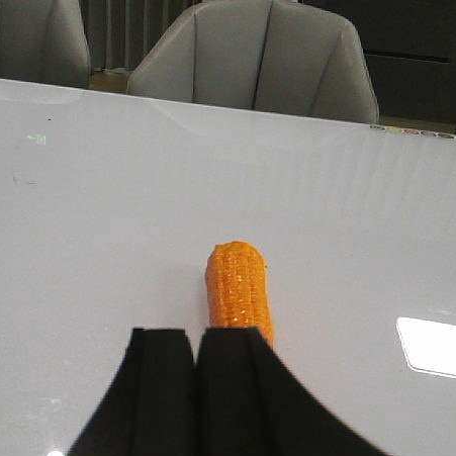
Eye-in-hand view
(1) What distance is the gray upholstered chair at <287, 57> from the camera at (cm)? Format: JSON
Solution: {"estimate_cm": 99.9}
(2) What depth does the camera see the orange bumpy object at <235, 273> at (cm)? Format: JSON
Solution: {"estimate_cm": 36.7}
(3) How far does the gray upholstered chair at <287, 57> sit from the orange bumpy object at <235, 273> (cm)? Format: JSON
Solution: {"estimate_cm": 75.5}
